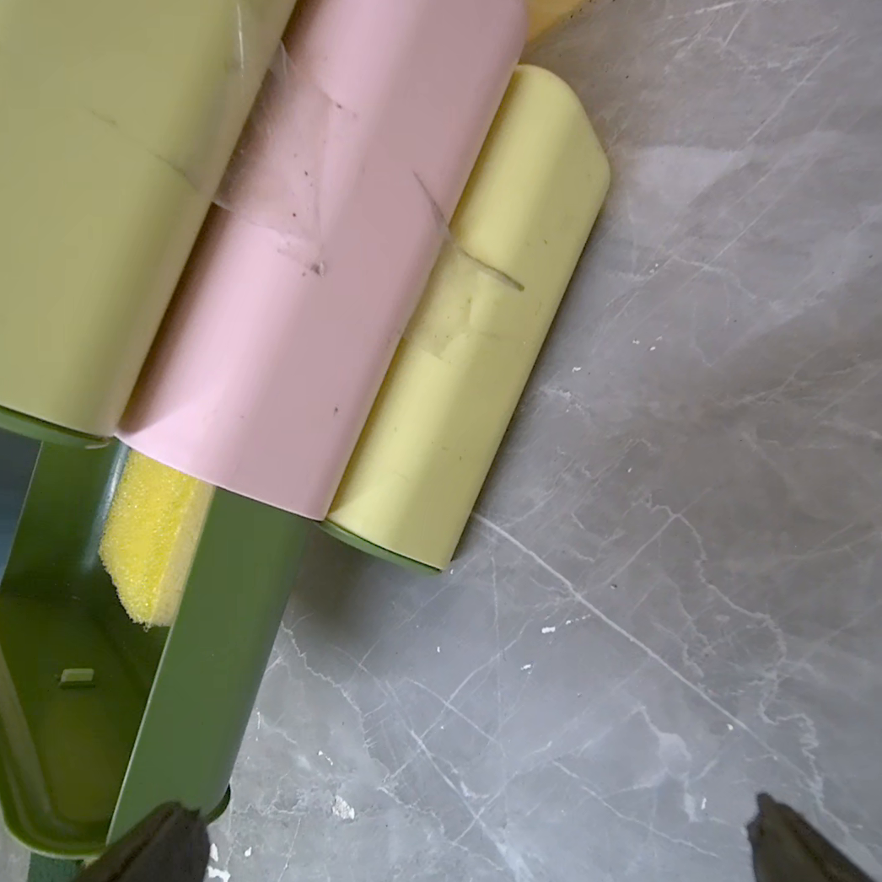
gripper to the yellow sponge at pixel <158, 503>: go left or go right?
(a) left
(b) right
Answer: (a) left
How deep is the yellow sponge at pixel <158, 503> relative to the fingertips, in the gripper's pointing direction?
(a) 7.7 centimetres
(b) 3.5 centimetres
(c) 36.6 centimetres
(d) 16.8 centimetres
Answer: (d) 16.8 centimetres
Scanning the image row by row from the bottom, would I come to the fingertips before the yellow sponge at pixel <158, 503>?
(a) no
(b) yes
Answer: (b) yes
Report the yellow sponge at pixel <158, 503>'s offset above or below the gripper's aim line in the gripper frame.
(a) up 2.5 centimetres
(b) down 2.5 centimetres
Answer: (b) down 2.5 centimetres
